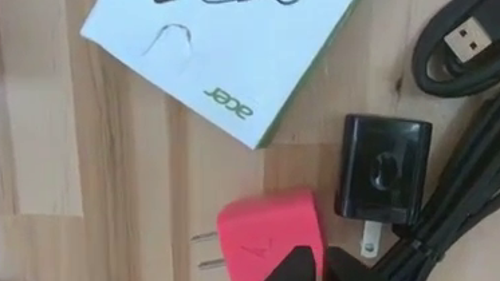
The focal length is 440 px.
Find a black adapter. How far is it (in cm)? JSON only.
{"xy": [382, 170], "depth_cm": 15.9}
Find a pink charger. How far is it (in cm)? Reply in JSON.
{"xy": [264, 241], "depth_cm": 16.6}
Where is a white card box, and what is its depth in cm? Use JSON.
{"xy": [236, 24], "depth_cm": 16.7}
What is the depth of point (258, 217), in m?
0.165
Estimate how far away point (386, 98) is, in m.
0.182
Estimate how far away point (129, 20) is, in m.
0.171
